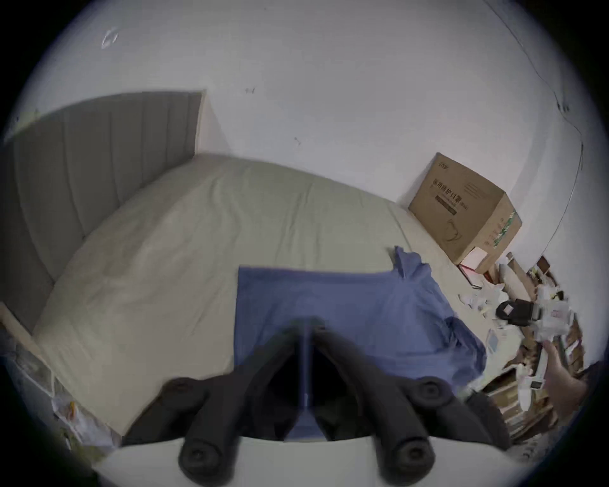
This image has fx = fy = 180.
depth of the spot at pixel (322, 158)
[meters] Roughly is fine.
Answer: Roughly 0.99 m.
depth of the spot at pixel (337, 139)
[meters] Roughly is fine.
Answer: Roughly 0.92 m.
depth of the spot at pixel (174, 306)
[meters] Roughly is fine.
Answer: Roughly 0.25 m.
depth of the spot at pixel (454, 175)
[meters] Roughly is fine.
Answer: Roughly 0.82 m.
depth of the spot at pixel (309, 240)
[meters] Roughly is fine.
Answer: Roughly 0.50 m.
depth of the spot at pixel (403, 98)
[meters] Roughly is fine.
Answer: Roughly 0.73 m.
